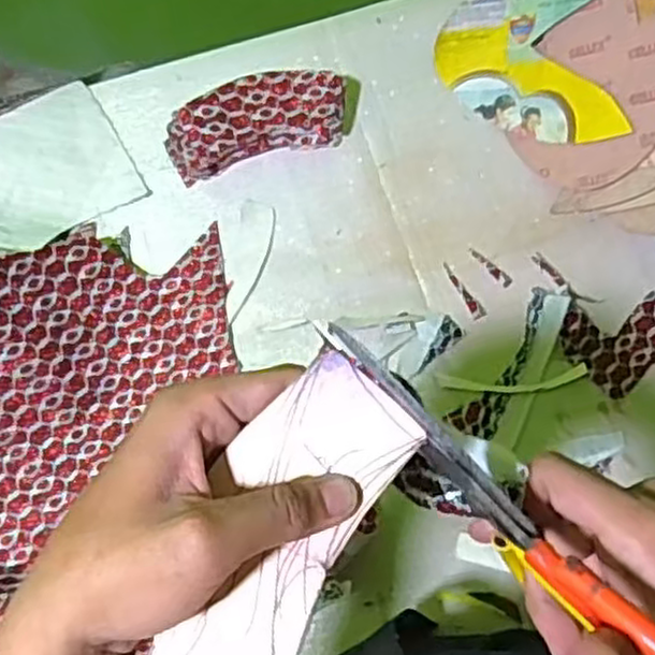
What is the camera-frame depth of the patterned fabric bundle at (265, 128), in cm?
71.0
